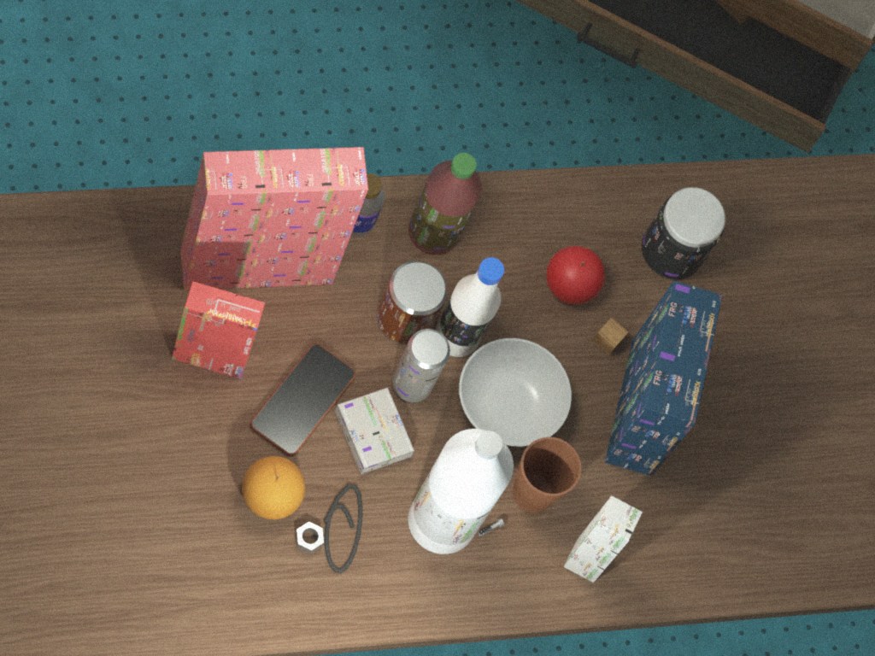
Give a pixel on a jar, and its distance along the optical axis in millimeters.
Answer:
(684, 233), 3514 millimeters

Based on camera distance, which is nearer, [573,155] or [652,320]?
[652,320]

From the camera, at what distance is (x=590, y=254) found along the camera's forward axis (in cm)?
354.6

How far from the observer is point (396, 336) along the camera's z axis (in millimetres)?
3506

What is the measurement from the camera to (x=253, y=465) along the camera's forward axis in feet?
11.073

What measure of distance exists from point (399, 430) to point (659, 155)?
1.416m

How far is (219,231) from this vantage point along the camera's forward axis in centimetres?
332.3

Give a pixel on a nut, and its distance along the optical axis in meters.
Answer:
[313, 530], 3.403 meters

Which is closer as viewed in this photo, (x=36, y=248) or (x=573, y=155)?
(x=36, y=248)

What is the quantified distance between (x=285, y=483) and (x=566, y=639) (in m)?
1.151

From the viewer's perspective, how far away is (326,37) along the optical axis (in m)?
4.700

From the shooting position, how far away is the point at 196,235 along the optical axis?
3332 mm

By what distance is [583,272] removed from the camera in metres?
3.529

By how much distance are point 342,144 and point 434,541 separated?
137.3 centimetres

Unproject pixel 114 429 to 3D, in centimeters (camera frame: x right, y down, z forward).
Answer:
(-40.4, 12.6, 341.6)

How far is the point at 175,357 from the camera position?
3454mm

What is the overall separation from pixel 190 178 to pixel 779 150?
3.394 feet

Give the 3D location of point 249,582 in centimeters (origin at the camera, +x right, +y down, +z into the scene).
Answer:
(-23.3, 31.4, 337.7)

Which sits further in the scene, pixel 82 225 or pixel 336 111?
pixel 336 111
